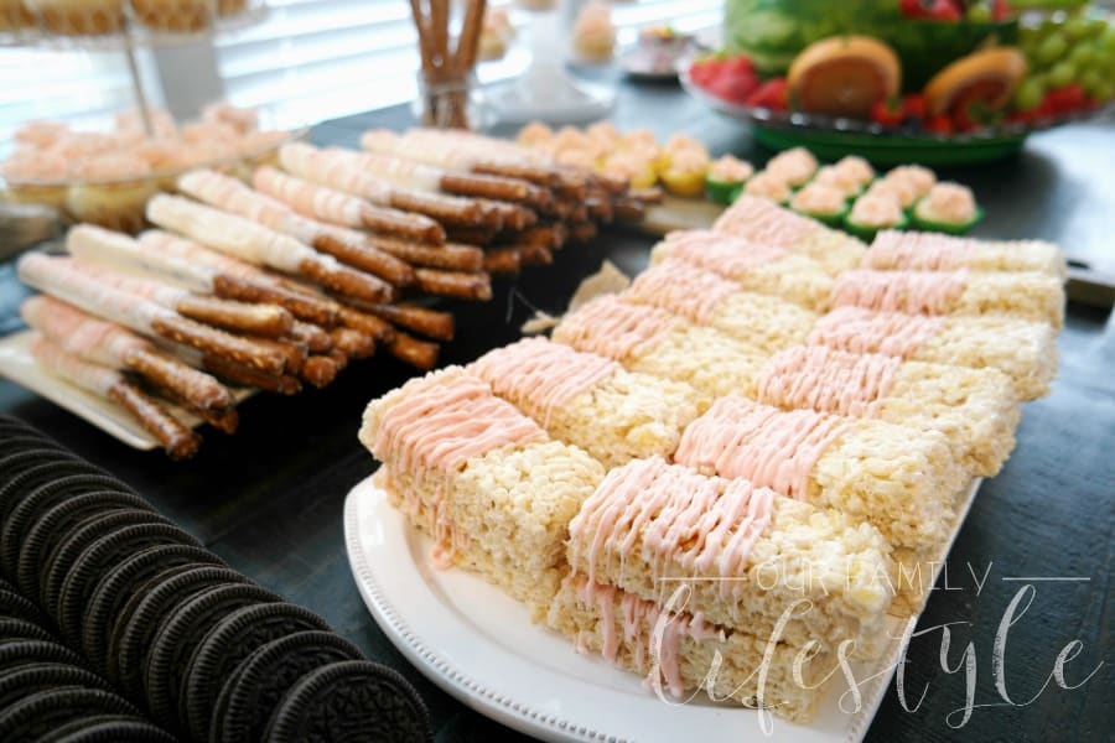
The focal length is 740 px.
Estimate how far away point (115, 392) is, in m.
0.329
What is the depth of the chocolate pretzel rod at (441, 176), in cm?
54.4
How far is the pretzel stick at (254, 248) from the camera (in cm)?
42.1
